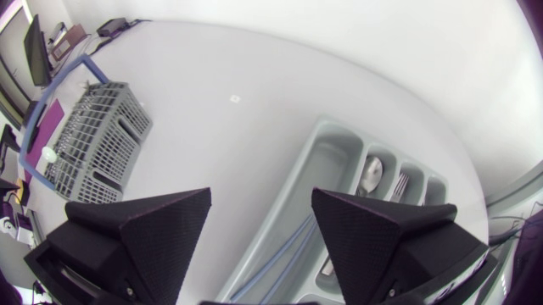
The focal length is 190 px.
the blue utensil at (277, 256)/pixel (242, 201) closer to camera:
blue utensil at (277, 256)
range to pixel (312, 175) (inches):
12
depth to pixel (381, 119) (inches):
14
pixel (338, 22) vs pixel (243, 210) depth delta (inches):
5
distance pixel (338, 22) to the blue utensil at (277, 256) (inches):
20
